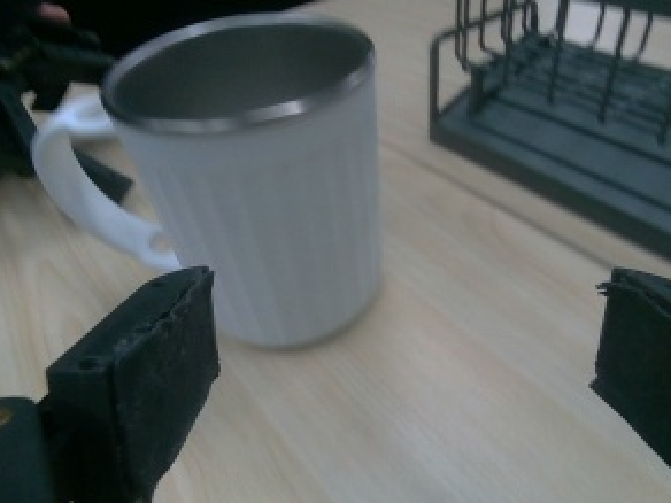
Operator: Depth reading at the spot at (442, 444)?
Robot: About 16.5 centimetres.
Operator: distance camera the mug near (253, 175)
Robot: Maybe 14.2 centimetres.
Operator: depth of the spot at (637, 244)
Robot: It's 22.2 centimetres away.
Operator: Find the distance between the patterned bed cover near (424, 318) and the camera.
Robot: The camera can't see the patterned bed cover from here.
